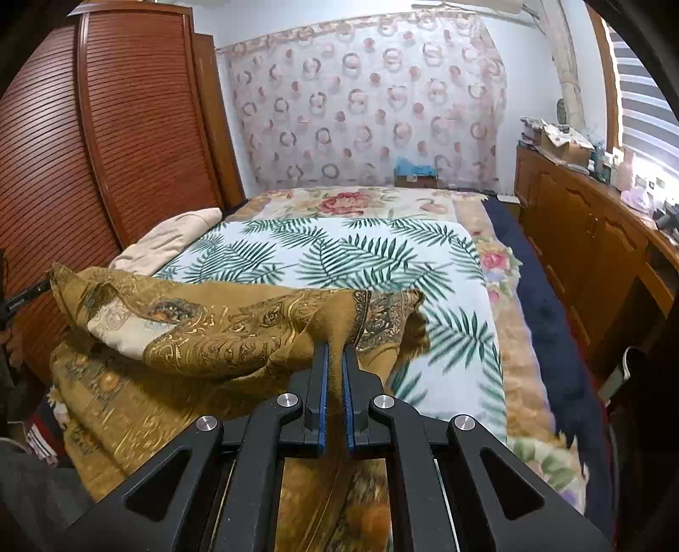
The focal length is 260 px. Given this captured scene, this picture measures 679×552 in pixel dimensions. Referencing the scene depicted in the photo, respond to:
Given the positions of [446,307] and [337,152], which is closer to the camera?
[446,307]

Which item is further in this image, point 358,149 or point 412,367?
point 358,149

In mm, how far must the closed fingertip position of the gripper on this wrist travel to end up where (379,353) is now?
25

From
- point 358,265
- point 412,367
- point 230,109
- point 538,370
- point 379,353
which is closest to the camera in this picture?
point 379,353

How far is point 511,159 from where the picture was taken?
5.104 feet

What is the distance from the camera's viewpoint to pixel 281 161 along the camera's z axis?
2.122 m

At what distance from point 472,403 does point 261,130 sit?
7.928 ft

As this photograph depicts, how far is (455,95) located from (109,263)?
7.655ft

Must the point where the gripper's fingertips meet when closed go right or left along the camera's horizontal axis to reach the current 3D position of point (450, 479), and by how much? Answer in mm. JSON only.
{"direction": "right", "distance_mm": 33}

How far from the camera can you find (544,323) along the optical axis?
48.5 centimetres

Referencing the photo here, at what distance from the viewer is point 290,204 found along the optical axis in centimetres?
135.3

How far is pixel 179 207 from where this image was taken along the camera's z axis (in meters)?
1.123

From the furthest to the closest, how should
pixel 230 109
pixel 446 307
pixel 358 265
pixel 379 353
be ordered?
pixel 230 109 > pixel 358 265 > pixel 446 307 > pixel 379 353

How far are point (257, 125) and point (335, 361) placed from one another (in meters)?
2.409

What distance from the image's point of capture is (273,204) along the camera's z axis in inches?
53.30

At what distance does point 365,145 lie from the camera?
1878mm

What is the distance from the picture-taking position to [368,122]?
69.41 inches

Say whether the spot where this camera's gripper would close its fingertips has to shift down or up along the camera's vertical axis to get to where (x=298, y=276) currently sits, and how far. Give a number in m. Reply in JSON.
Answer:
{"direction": "up", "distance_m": 0.043}

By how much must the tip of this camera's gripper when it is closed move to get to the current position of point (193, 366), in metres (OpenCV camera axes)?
(-0.089, 0.017, 0.015)

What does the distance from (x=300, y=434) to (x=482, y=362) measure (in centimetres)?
18.2

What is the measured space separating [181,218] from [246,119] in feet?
6.509

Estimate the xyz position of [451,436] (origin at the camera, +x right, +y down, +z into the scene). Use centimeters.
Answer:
(3.5, 4.5, 6.1)

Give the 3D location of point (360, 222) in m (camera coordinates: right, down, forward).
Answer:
(0.049, -0.099, 0.430)

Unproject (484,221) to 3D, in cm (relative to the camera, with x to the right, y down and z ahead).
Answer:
(66.1, -25.9, 97.5)

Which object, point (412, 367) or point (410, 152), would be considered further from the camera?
point (410, 152)

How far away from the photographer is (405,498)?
0.041 meters

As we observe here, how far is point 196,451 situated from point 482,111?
7.287 feet
